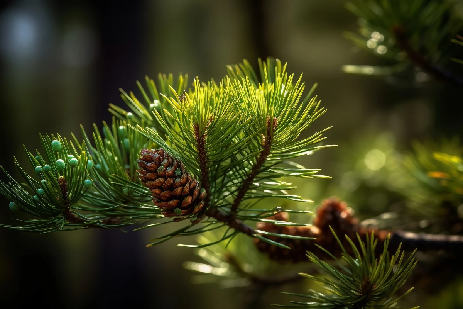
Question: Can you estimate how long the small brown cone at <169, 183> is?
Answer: Around 0.045m, longest side.

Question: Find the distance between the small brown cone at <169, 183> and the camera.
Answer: It's about 0.216m away.

